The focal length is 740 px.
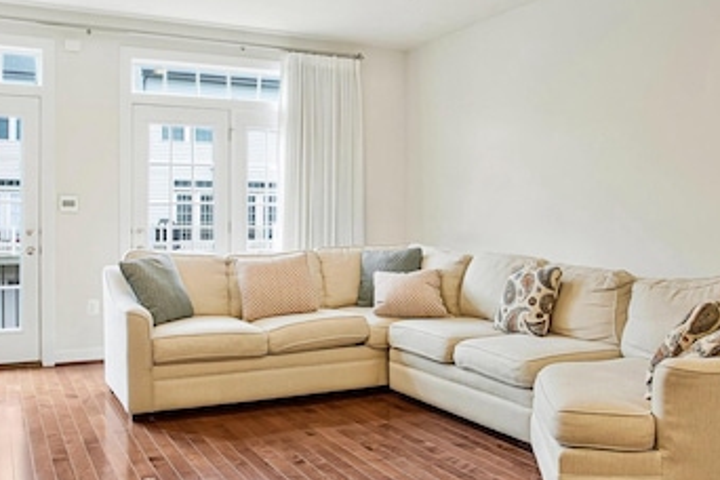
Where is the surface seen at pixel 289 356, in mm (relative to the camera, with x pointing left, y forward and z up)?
(441, 4697, -734)

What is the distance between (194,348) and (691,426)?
2.76m

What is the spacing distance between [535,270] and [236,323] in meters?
1.90

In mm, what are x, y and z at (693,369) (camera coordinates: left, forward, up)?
(-1228, 2715, -475)

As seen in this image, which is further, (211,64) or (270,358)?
(211,64)

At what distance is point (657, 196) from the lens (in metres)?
4.60

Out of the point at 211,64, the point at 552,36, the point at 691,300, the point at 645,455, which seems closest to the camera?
the point at 645,455

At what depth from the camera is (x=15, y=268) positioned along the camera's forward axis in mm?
5861

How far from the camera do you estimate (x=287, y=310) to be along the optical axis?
5.11 meters

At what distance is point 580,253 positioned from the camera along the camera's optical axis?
522cm

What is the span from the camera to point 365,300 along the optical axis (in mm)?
5586

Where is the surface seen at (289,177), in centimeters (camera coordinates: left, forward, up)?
(63, 665, 56)

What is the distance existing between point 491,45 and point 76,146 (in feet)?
11.3

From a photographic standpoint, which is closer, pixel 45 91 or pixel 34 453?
pixel 34 453

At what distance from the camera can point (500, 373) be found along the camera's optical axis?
12.6ft

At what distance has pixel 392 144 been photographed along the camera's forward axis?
23.8ft

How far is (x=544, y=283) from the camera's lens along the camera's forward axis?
172 inches

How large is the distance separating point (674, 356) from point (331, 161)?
427 cm

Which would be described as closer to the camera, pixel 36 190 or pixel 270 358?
pixel 270 358

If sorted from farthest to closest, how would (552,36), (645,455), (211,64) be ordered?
(211,64), (552,36), (645,455)

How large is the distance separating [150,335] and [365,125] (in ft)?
11.2

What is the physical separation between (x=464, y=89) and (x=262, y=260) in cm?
245

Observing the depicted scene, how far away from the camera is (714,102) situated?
4.25 m
